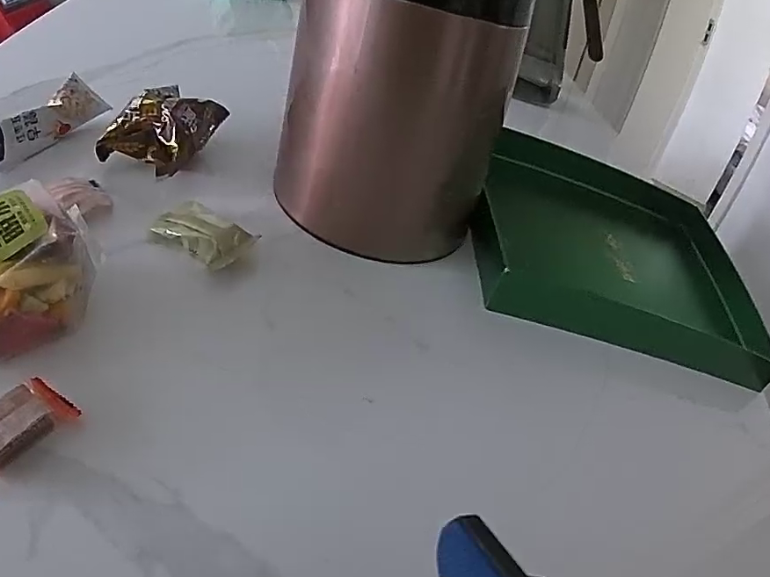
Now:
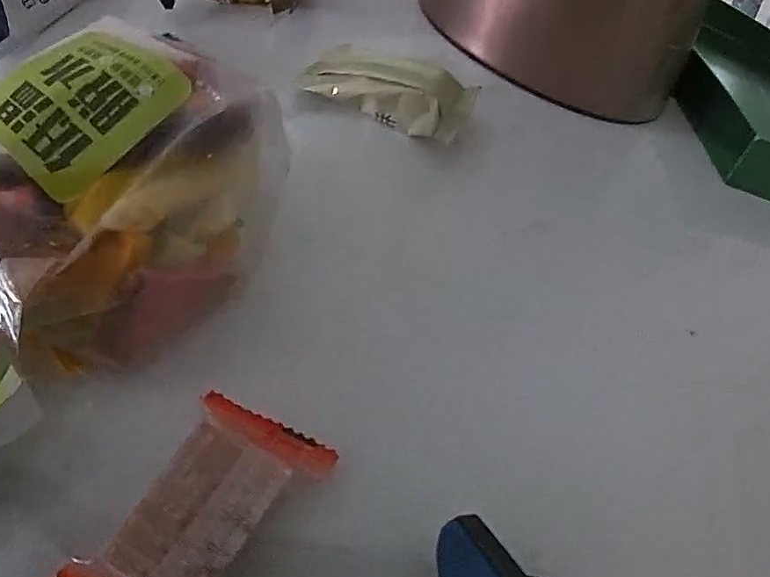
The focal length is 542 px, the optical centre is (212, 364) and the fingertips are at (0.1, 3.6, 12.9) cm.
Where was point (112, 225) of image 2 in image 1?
[0, 284]
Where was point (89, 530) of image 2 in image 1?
out of view
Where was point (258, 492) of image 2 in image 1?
[31, 415]
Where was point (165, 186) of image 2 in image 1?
[27, 272]
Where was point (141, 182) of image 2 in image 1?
[15, 267]
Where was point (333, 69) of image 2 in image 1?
[171, 218]
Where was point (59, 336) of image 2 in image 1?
out of view
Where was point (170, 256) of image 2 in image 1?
[27, 305]
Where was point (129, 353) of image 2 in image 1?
[3, 350]
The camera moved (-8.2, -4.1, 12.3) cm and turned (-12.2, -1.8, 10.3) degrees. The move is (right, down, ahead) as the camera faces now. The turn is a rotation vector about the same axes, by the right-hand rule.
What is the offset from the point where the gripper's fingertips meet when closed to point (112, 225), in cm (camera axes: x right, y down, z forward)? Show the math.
Match in image 1: (0, 284)
Lens distortion: too large to triangulate
Estimated depth ≈ 11.0 cm
Right of the camera = (x − centre x) × depth ÷ focal length = (112 − 212) × 11.0 ÷ 542 = -2.0 cm
Down from the camera = (y − centre y) × depth ÷ focal length = (225 − 364) × 11.0 ÷ 542 = -2.8 cm
Offset = (right, down, depth) − fingertips = (-2.0, -2.8, 11.0) − (0.1, 3.6, 12.9) = (-2.1, -6.4, -1.9) cm
Between the fingers? no
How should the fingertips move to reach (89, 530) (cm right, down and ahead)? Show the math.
Match in image 1: out of view, so can't triangulate
Estimated depth ≈ 12.8 cm
Right of the camera ≈ -3.1 cm
Down from the camera ≈ 4.1 cm
Offset = (right, down, depth) − fingertips = (-3.1, 4.1, 12.8) − (0.1, 3.6, 12.9) = (-3.2, 0.5, -0.1) cm
Between the fingers? maybe
